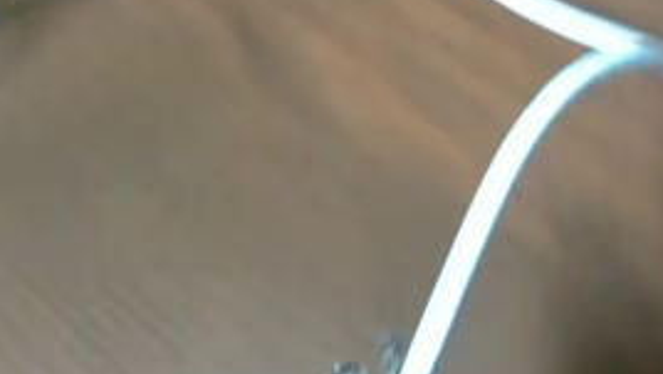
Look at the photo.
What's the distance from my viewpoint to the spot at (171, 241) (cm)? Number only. 19.5
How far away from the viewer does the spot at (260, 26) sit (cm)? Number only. 21.6
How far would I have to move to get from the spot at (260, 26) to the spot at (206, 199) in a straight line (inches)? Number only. 2.0
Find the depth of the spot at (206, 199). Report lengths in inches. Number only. 7.8
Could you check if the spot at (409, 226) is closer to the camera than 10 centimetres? No.
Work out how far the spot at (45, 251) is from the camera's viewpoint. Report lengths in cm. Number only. 20.3
